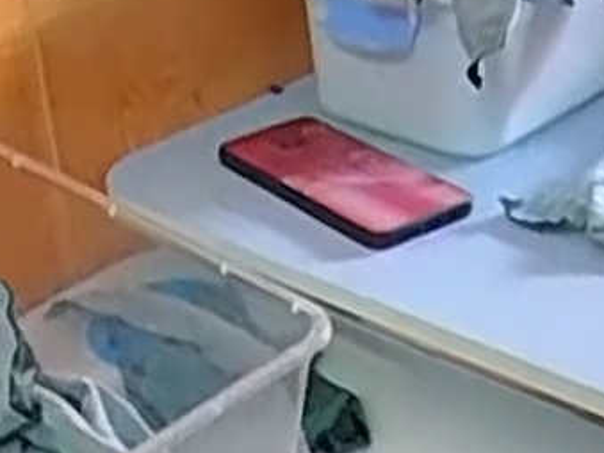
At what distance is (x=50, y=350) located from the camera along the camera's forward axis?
825mm

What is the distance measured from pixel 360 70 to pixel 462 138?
0.267 ft

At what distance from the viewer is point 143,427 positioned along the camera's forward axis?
67.9 centimetres

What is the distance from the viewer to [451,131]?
0.86 metres

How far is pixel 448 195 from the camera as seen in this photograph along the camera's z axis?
791 millimetres

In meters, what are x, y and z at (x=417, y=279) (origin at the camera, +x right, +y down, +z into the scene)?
(0.063, 0.029, 0.737)

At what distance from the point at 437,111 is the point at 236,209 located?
14.8 centimetres

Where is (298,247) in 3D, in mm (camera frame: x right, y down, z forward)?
(-2, 12, 767)

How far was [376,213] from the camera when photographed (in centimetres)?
77.8

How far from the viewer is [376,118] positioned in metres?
0.89

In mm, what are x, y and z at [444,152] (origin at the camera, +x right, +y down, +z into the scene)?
(92, -48, 869)

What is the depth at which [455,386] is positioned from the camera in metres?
0.73

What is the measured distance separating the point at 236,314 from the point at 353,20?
219mm

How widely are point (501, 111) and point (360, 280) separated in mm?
180

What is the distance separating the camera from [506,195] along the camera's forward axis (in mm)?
792

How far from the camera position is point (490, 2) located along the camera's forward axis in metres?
0.75

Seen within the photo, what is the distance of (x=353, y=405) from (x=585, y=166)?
8.44 inches
